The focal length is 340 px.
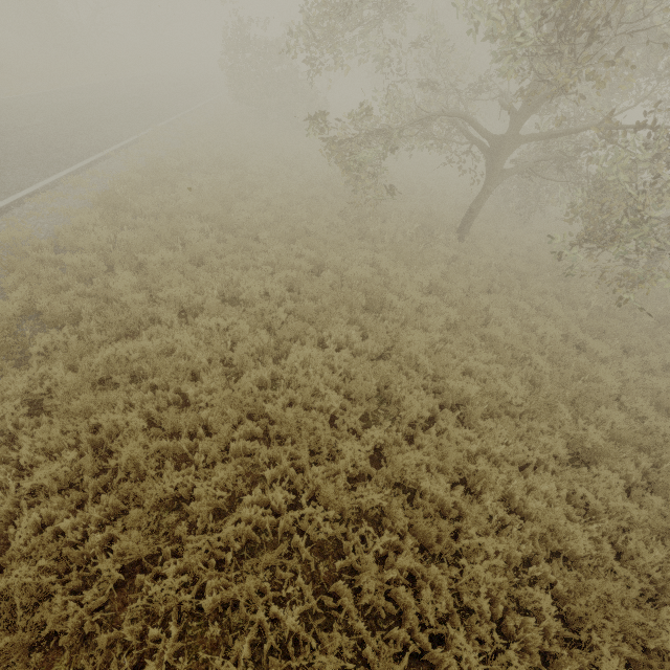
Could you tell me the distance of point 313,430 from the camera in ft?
19.0

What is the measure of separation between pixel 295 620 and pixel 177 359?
431cm

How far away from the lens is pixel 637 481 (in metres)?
6.23

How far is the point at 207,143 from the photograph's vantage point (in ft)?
51.5

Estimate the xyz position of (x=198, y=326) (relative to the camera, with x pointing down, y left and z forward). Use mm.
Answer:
(-188, 2883, 7070)

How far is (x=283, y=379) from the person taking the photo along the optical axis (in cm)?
678

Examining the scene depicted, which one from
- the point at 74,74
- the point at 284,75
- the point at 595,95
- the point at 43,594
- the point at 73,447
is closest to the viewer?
the point at 43,594

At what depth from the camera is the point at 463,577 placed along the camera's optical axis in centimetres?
447

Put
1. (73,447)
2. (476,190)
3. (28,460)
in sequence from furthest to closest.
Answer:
1. (476,190)
2. (73,447)
3. (28,460)

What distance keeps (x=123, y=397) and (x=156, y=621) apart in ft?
10.3

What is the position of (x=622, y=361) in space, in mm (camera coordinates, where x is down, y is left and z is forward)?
(708, -7626, 8891)

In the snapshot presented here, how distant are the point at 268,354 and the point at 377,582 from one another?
4.17 meters

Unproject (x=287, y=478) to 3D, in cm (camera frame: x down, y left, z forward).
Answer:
(213, 70, 496)

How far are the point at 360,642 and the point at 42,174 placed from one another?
15.2 metres

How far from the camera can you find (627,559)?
5.07m

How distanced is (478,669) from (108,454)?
5513mm

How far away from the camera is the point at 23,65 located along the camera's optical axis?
23.9 metres

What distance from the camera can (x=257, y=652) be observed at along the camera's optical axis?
12.4 feet

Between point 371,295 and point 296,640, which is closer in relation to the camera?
point 296,640

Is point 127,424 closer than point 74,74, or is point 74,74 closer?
point 127,424

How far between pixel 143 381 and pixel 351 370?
3.80 metres

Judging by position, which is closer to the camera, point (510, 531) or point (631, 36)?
point (510, 531)

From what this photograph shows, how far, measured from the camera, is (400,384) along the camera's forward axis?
6.61 m
